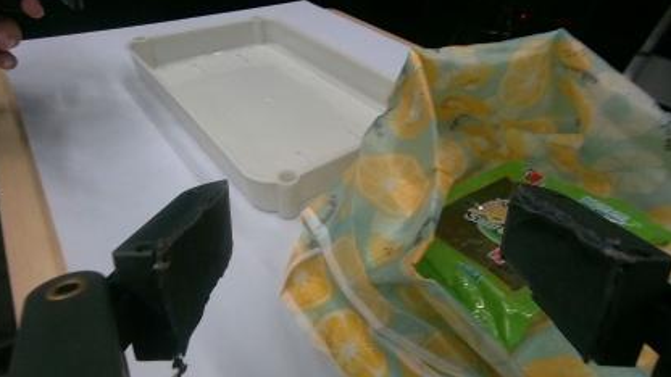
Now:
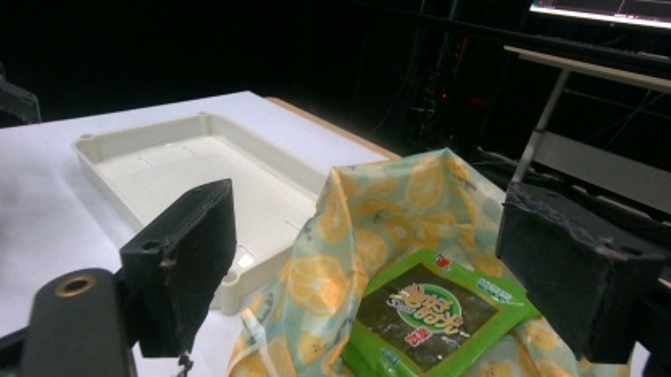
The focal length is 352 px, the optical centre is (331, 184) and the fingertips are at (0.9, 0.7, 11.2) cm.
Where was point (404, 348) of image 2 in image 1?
[487, 264]
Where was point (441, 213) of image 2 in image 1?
[538, 118]
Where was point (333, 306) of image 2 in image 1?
[408, 209]
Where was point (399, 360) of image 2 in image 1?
[481, 275]
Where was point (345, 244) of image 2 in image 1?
[427, 137]
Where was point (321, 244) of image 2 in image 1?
[395, 141]
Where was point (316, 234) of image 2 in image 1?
[389, 130]
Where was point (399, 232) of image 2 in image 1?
[480, 143]
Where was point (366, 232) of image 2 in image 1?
[443, 139]
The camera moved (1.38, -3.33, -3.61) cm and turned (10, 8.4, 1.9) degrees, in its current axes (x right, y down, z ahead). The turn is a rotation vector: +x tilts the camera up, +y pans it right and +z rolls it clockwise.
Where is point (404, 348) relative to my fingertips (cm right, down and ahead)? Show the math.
Match in image 1: (487, 264)
Lens distortion: small
With the camera's turn undone = (487, 264) rotated by (-10, -8.4, -1.9) degrees = (439, 321)
Parallax in x = 439 − 404 = 35 px
Pixels from centre = 439 − 331 = 108 px
Depth = (focal length × move right − pixels from centre × move ahead) / parallax = (352 × 1.38 − 108 × (-3.61)) / 35 = (485.76 − (-389.88)) / 35 = 875.64 / 35 = 25.0 cm
Right of the camera ≈ 5.2 cm
Down from the camera ≈ 11.8 cm
From the fingertips = (right, down, depth) − fingertips = (5.2, 11.8, 25.0) − (0.9, 0.7, 11.2) = (4.3, 11.1, 13.8) cm
Is that point where the fingertips would close? no
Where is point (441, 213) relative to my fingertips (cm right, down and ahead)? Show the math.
Match in image 1: (538, 118)
Lens distortion: small
With the camera's turn undone = (538, 118) rotated by (-10, -8.4, -1.9) degrees = (470, 177)
Parallax in y = 177 − 213 = -36 px
Pixels from centre = 177 − 184 = -7 px
Depth = (focal length × move down − pixels from centre × move ahead) / parallax = (352 × (-3.33) − (-7) × (-3.61)) / (-36) = (-1172.16 − 25.27) / (-36) = -1197.43 / (-36) = 33.3 cm
Right of the camera = (x − centre x) × depth / focal length = (441 − 331) × 33.3 / 352 = 10.4 cm
Down from the camera = (y − centre y) × depth / focal length = (213 − 184) × 33.3 / 352 = 2.7 cm
From the fingertips = (right, down, depth) − fingertips = (10.4, 2.7, 33.3) − (0.9, 0.7, 11.2) = (9.5, 2.0, 22.1) cm
Is that point where the fingertips would close? no
